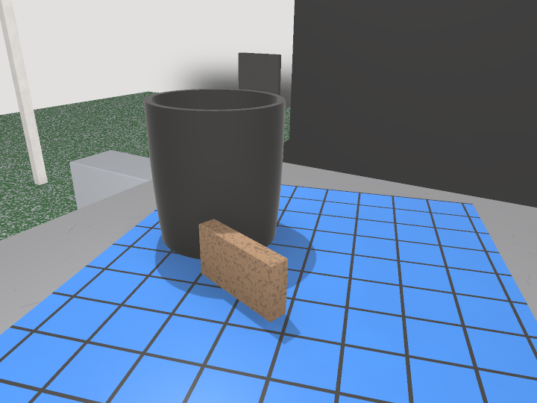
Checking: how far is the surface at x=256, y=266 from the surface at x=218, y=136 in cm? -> 8.8
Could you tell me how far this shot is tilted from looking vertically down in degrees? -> 67
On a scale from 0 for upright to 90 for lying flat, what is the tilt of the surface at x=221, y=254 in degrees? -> 0
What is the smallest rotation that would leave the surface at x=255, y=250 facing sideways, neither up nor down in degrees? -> 89
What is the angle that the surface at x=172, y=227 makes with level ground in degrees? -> 86
